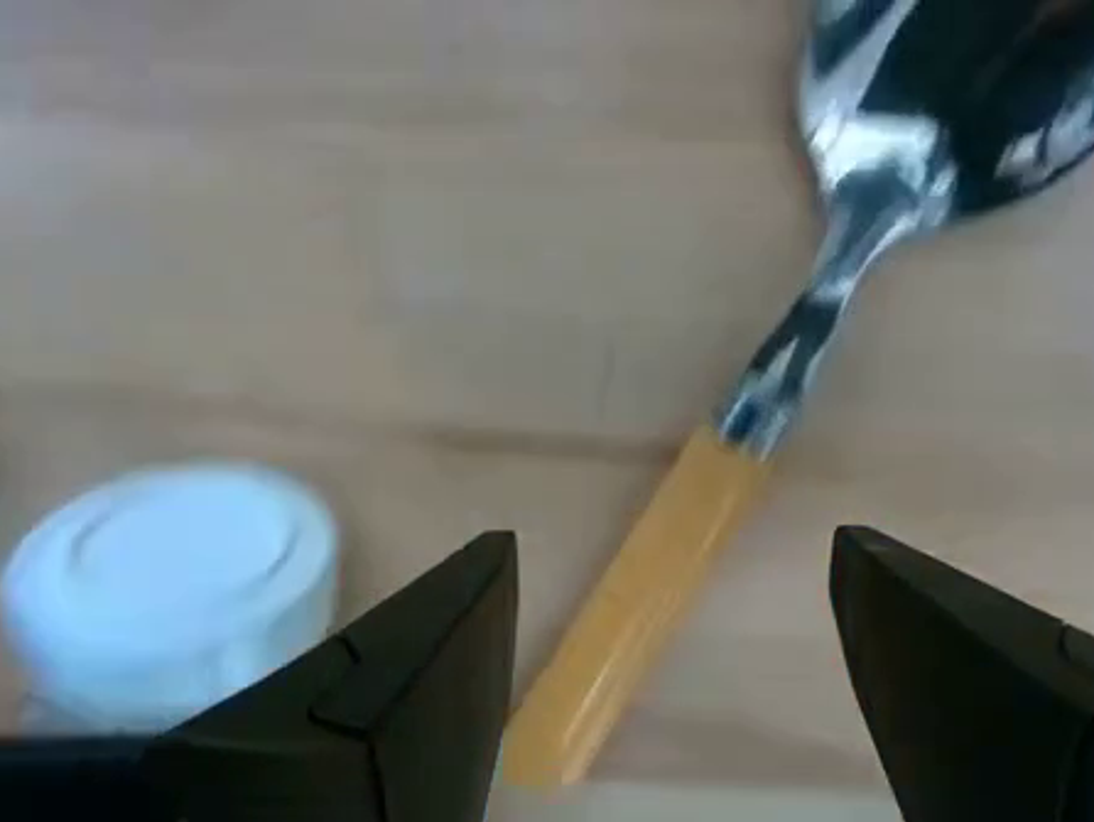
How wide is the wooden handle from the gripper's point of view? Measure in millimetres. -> 17 mm
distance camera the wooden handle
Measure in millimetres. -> It's 146 mm away.
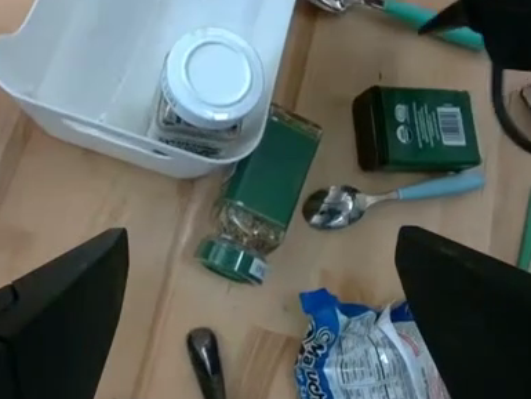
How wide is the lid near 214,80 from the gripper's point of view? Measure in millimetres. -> 44 mm
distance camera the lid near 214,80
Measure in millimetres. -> It's 195 mm away.
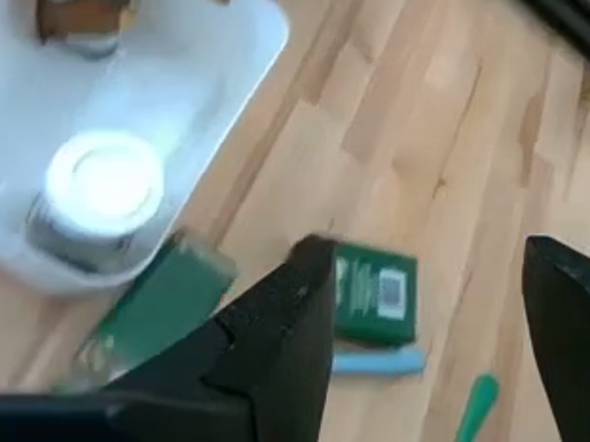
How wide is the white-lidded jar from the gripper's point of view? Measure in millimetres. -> 42 mm
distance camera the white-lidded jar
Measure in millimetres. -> It's 245 mm away.
